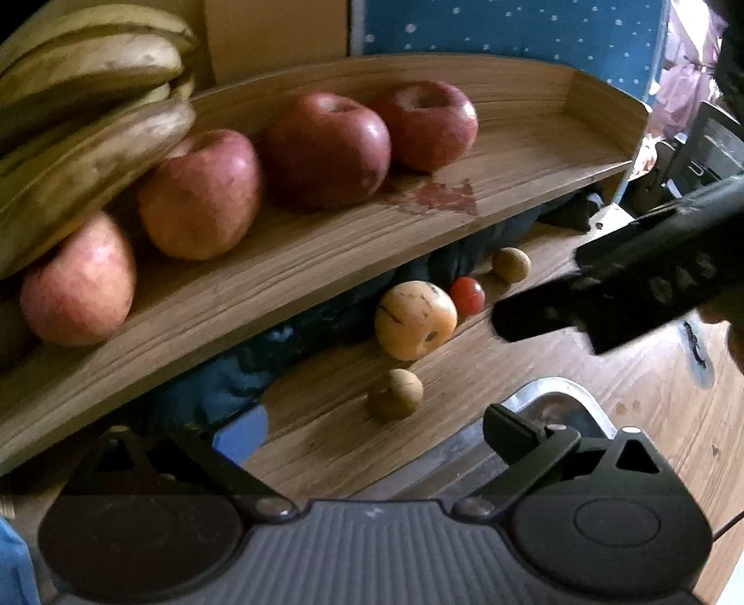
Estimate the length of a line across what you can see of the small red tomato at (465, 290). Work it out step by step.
Physical size ≈ 2.6 cm
Edges: (459, 278), (477, 313)
Size in pixels = sqrt((477 - 459)^2 + (313 - 278)^2) = 39 px
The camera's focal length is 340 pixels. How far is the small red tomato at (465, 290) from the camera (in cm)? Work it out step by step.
Distance = focal length * physical size / size in pixels = 340 * 2.6 / 39 = 22.7 cm
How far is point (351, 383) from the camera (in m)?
0.201
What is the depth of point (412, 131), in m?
0.176
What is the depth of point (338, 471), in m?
0.172
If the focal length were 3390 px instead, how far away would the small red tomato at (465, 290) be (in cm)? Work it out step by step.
Distance = focal length * physical size / size in pixels = 3390 * 2.6 / 39 = 226.0 cm
